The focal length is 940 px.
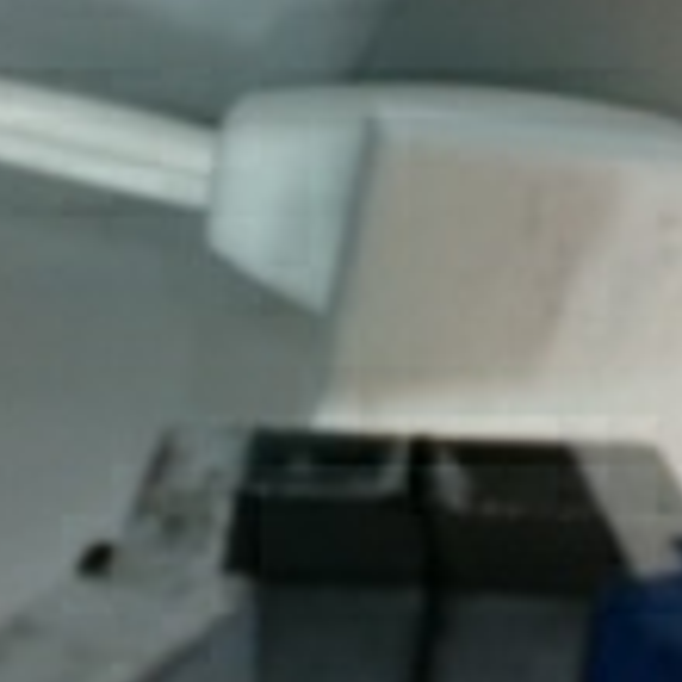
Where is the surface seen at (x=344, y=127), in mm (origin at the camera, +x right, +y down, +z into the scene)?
(0, -16, 70)

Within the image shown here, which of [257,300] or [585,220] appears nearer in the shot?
[585,220]

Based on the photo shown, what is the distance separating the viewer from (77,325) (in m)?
0.10

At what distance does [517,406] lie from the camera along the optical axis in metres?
0.07

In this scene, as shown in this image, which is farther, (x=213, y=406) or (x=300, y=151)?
(x=213, y=406)

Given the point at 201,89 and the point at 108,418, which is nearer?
the point at 201,89

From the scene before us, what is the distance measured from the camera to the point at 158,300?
0.10 metres

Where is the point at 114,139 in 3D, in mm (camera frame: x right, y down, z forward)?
(-19, -17, 79)

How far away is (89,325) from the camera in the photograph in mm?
100

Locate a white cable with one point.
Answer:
(71, 127)

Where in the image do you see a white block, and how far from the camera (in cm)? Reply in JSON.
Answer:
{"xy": [282, 189], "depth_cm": 7.5}

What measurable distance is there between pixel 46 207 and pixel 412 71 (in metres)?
0.04

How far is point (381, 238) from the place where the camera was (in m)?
0.07

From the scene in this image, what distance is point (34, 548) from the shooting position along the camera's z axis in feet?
0.38

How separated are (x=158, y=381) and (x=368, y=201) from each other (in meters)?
0.05

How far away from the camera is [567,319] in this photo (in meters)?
0.07

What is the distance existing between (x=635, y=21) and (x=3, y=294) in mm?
66

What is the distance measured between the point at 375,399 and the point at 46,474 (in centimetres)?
5.4

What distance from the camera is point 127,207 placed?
9.4 centimetres
